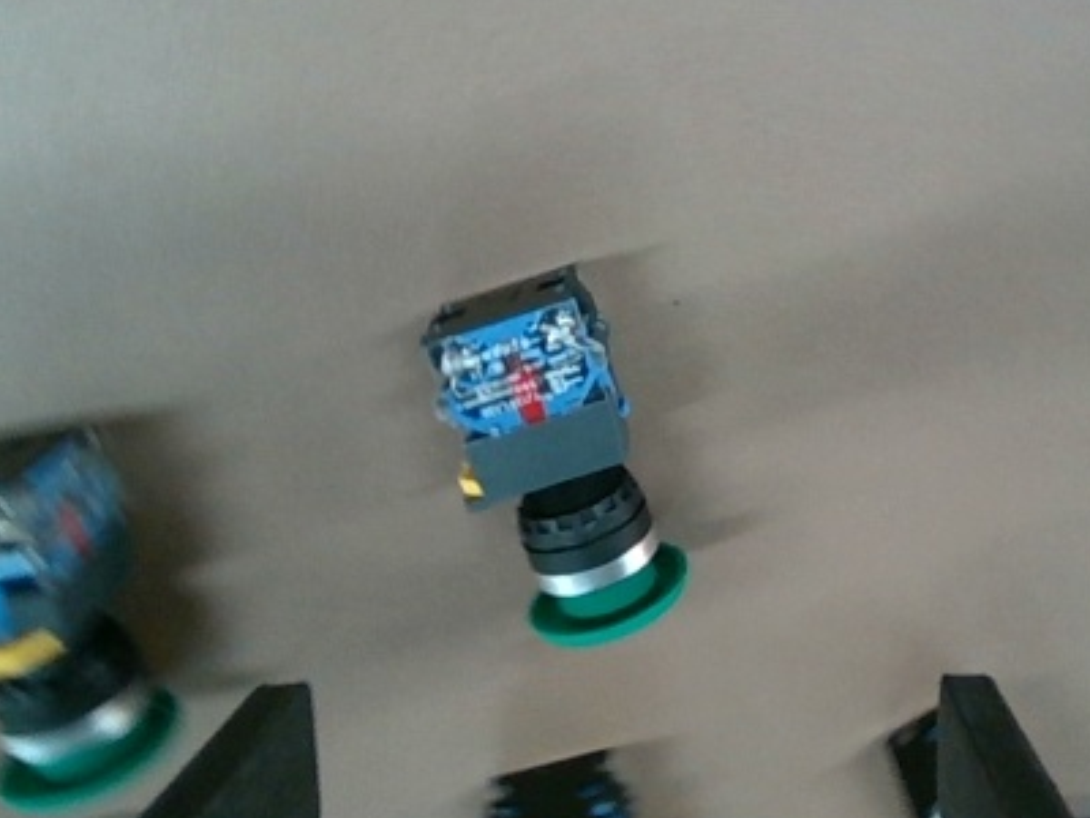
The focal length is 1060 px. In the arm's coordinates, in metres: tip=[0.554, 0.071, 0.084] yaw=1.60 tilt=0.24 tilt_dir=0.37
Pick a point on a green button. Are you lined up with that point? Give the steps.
Green button: at (554, 453)
Going straight down, the gripper lands at: (626, 490)
Error right in the image ≈ -0.015 m
Error up in the image ≈ 0.011 m
Image right, in the arm's axes = (cos(yaw), sin(yaw)) = (cos(1.60), sin(1.60)) = (-0.029, 1.000)
Image up, in the arm's axes = (-sin(yaw), cos(yaw)) = (-1.000, -0.029)
Move = error right × image right + error up × image up = -0.015 × (-0.029, 1.000) + 0.011 × (-1.000, -0.029) = (-0.011, -0.015) m
New position = tip + move = (0.554, 0.071) + (-0.011, -0.015) = (0.543, 0.056) m
Distance to move = √((-0.011)² + (-0.015)²) = 0.019 m
Lined up (within 0.02 m)? 0.019 < 0.02, so yes
